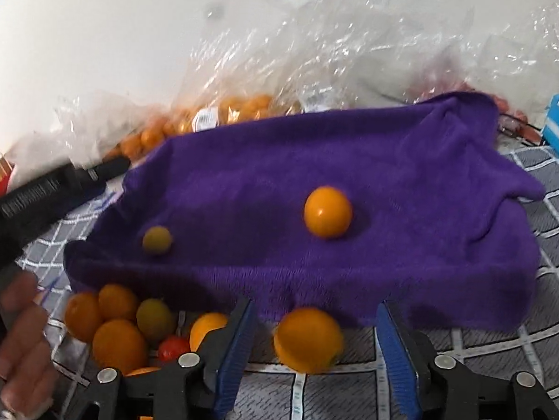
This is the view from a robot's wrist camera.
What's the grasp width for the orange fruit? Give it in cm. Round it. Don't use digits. Three centimetres
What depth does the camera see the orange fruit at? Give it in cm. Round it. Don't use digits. Thirteen centimetres
